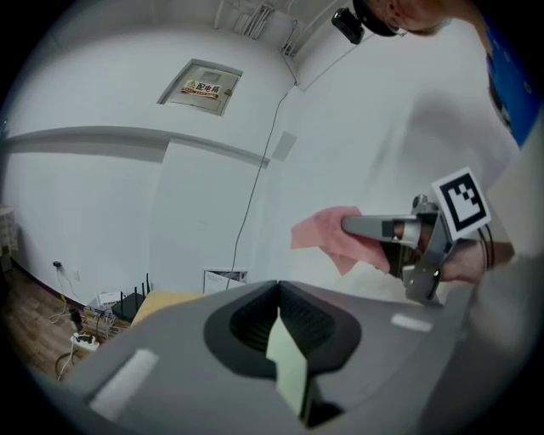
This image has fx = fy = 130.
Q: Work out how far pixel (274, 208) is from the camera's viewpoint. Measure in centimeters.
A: 85 cm or so.
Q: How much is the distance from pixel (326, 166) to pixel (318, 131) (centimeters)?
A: Looks like 25 cm.
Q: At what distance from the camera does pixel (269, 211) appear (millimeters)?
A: Estimated at 842 mm.
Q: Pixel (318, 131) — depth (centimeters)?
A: Close to 60 cm.
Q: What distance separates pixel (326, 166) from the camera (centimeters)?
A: Around 53 cm.
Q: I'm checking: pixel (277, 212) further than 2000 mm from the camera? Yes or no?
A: no
